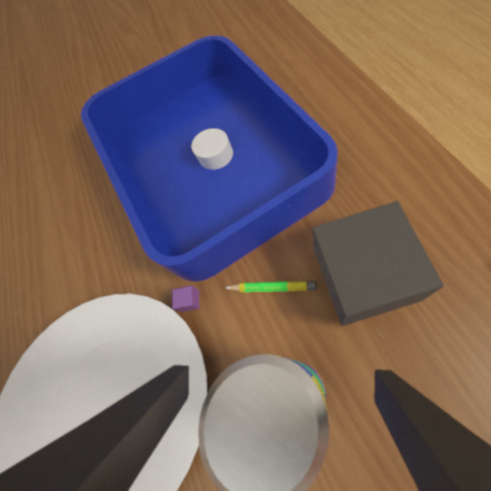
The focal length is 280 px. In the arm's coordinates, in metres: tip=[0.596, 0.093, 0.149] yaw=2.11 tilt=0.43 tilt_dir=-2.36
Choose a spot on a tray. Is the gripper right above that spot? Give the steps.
Tray: pixel (196, 193)
Going straight down, the gripper lands at: (299, 376)
Gap right in the picture ≈ -0.115 m
Gap up in the picture ≈ 0.185 m
Picture right, in the arm's axes = (cos(yaw), sin(yaw)) = (cos(2.11), sin(2.11)) = (-0.513, 0.858)
Picture up, in the arm's axes = (-sin(yaw), cos(yaw)) = (-0.858, -0.513)
Move = gap right * picture right + gap up * picture up = -0.115 * (-0.513, 0.858) + 0.185 * (-0.858, -0.513) = (-0.100, -0.194) m
Goal = tip + move = (0.596, 0.093) + (-0.100, -0.194) = (0.496, -0.101) m
Length of the move = sqrt((-0.100)^2 + (-0.194)^2) = 0.218 m
Lined up (within 0.02 m)? 0.218 >= 0.02, so no
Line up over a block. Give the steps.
Block: pixel (185, 299)
Going straight down, the gripper lands at: (299, 376)
Gap right in the picture ≈ -0.102 m
Gap up in the picture ≈ 0.062 m
Picture right, in the arm's axes = (cos(yaw), sin(yaw)) = (cos(2.11), sin(2.11)) = (-0.513, 0.858)
Picture up, in the arm's axes = (-sin(yaw), cos(yaw)) = (-0.858, -0.513)
Move = gap right * picture right + gap up * picture up = -0.102 * (-0.513, 0.858) + 0.062 * (-0.858, -0.513) = (-0.001, -0.119) m
Goal = tip + move = (0.596, 0.093) + (-0.001, -0.119) = (0.595, -0.026) m
Length of the move = sqrt((-0.001)^2 + (-0.119)^2) = 0.119 m
Already lined up (within 0.02 m)? 0.119 >= 0.02, so no
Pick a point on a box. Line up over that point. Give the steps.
Box: pixel (373, 263)
Going straight down, the gripper lands at: (299, 376)
Gap right in the picture ≈ 0.061 m
Gap up in the picture ≈ 0.080 m
Picture right, in the arm's axes = (cos(yaw), sin(yaw)) = (cos(2.11), sin(2.11)) = (-0.513, 0.858)
Picture up, in the arm's axes = (-sin(yaw), cos(yaw)) = (-0.858, -0.513)
Move = gap right * picture right + gap up * picture up = 0.061 * (-0.513, 0.858) + 0.080 * (-0.858, -0.513) = (-0.100, 0.011) m
Goal = tip + move = (0.596, 0.093) + (-0.100, 0.011) = (0.496, 0.104) m
Length of the move = sqrt((-0.100)^2 + 0.011^2) = 0.101 m
Already lined up (within 0.02 m)? 0.101 >= 0.02, so no
